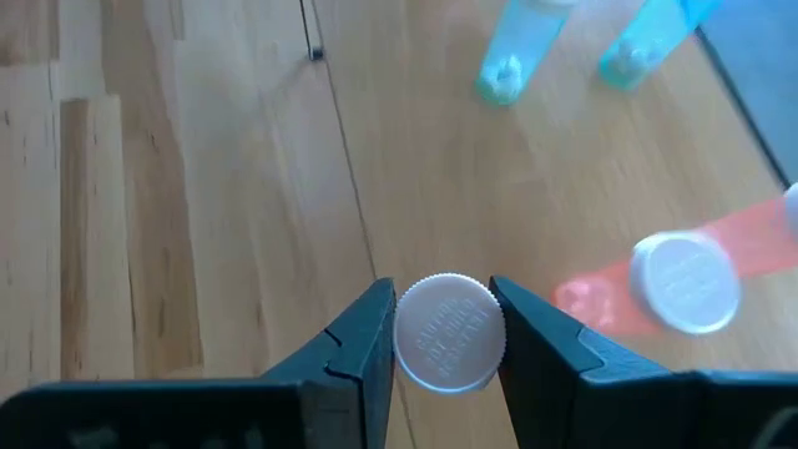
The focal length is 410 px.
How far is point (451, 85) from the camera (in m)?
0.190
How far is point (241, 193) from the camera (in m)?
0.314
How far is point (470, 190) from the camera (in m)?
0.174
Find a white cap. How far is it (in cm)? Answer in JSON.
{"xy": [450, 318], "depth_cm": 9.0}
